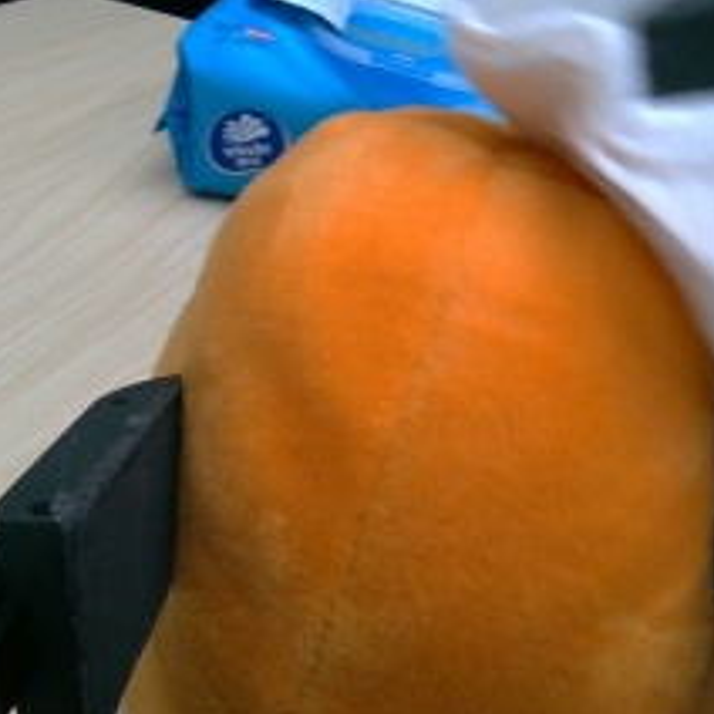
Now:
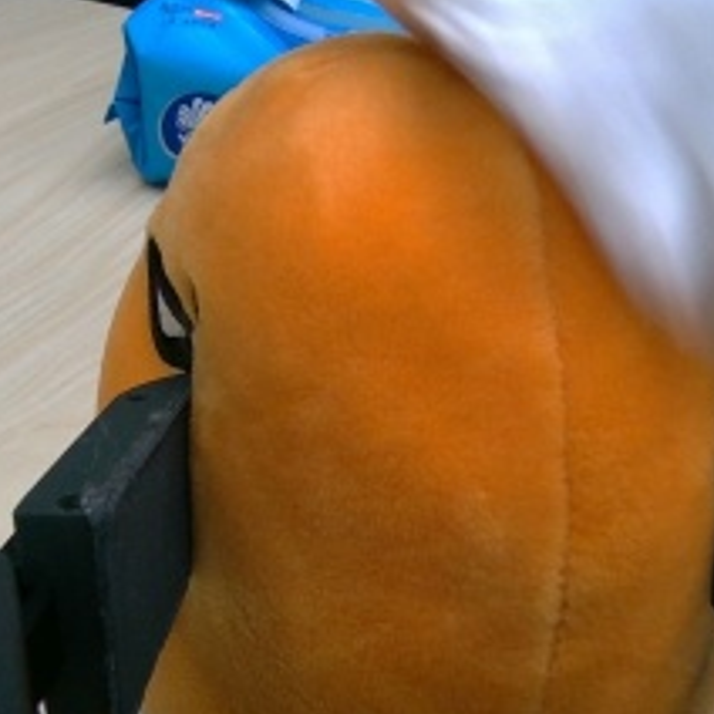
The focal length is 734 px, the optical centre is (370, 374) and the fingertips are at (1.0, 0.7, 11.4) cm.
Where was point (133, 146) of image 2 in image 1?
[180, 157]
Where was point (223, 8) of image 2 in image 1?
[274, 28]
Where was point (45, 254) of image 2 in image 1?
[96, 257]
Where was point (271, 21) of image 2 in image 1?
[319, 43]
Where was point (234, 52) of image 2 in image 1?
[283, 72]
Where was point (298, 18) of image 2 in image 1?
[345, 41]
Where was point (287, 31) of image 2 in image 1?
[337, 54]
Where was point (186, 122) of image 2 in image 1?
[233, 137]
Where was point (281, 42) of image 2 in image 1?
[330, 65]
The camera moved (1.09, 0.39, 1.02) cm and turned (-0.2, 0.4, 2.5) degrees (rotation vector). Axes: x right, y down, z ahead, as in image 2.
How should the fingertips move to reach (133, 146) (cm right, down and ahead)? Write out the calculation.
In image 1: (180, 157)
Lens distortion: small
Corrected for the turn = (180, 157) rotated by (0.2, -0.4, -2.5) degrees = (165, 162)
Parallax in x = 165 − 133 = 32 px
Pixels from centre = 165 − 370 = -205 px
Depth = (focal length × move right − pixels from centre × move ahead) / parallax = (734 × 1.09 − (-205) × 1.02) / 32 = (800.06 − (-209.1)) / 32 = 1009.16 / 32 = 31.5 cm
Right of the camera = (x − centre x) × depth / focal length = (133 − 370) × 31.5 / 734 = -10.2 cm
Down from the camera = (y − centre y) × depth / focal length = (146 − 374) × 31.5 / 734 = -9.8 cm
Offset = (right, down, depth) − fingertips = (-10.2, -9.8, 31.5) − (1.0, 0.7, 11.4) = (-11.2, -10.5, 20.1) cm
Between the fingers? no
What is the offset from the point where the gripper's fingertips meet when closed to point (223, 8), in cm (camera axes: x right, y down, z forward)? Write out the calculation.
In image 1: (274, 28)
Lens distortion: small
Corrected for the turn = (274, 28) rotated by (0.2, -0.4, -2.5) degrees = (254, 29)
Parallax in x = 254 − 223 = 31 px
Pixels from centre = 254 − 370 = -116 px
Depth = (focal length × move right − pixels from centre × move ahead) / parallax = (734 × 1.09 − (-116) × 1.02) / 31 = (800.06 − (-118.32)) / 31 = 918.38 / 31 = 29.6 cm
Right of the camera ≈ -6.0 cm
Down from the camera ≈ -14.9 cm
Offset = (right, down, depth) − fingertips = (-6.0, -14.9, 29.6) − (1.0, 0.7, 11.4) = (-7.0, -15.6, 18.2) cm
Between the fingers? no
